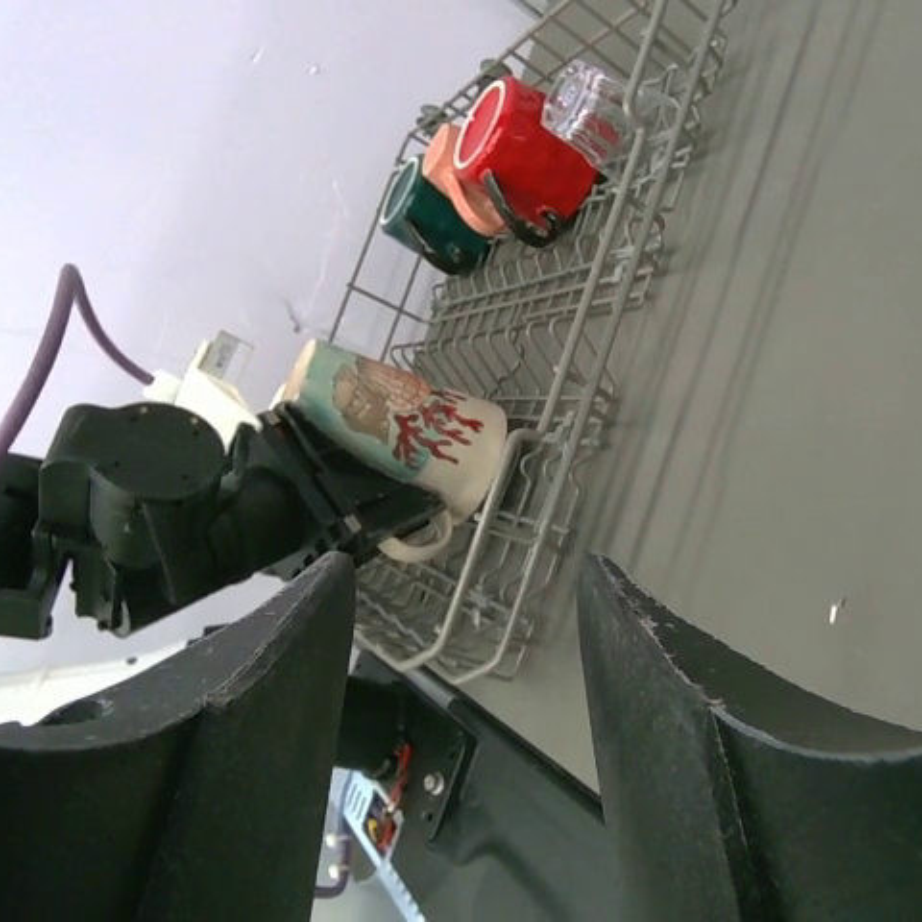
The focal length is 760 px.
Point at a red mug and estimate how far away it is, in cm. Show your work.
Position in the image: (536, 181)
Edges: (473, 106), (575, 212)
Apparent size = √((575 - 473)² + (212 - 106)²) = 147 px
Physical size ≈ 11.4 cm
Distance from the camera = focal length · physical size / apparent size = 760 · 11.4 / 147 = 58.9 cm
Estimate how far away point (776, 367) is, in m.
0.366
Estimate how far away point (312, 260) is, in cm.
79.1
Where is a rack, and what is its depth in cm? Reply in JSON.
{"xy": [519, 331], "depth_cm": 60.6}
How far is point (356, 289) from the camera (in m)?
0.798
